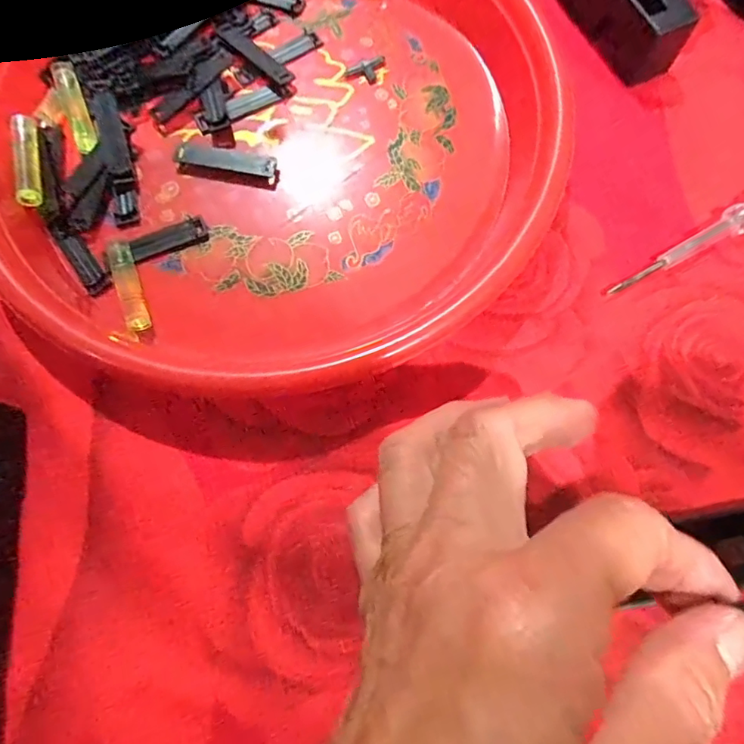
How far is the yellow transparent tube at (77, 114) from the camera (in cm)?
23.9
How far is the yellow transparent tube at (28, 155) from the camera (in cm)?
23.1
